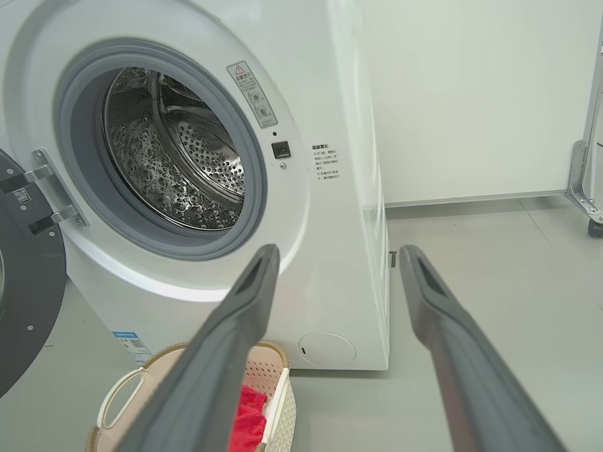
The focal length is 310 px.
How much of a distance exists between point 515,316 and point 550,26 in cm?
67.6

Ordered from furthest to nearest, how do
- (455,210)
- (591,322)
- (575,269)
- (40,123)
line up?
(455,210) > (575,269) > (591,322) > (40,123)

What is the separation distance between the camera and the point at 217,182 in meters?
0.83

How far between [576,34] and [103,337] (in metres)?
1.40

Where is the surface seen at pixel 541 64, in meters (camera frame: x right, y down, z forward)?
(0.593, -0.402, 0.701)

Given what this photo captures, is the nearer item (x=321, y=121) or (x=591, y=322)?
(x=321, y=121)

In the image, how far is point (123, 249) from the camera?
54.6 cm

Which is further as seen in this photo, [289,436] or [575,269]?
[575,269]

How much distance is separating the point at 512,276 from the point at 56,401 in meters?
1.09

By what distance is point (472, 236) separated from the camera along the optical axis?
0.88 meters

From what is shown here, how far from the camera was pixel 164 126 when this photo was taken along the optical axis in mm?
774

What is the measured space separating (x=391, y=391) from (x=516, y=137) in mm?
750

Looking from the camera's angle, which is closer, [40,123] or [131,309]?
[40,123]

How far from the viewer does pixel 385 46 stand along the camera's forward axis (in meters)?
0.77

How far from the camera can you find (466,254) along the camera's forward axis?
2.709ft

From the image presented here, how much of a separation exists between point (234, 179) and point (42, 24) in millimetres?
484

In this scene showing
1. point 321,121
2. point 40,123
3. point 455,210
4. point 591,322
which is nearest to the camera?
point 321,121

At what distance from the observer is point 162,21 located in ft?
1.12

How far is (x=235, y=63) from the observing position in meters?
0.35

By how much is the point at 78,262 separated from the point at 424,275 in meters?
0.64

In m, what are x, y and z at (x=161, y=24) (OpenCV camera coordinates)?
(-0.153, -0.220, 0.343)

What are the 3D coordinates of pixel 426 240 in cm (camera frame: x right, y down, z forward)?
(38.0, 4.6, 91.9)

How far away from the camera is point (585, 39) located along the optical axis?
64.8 cm
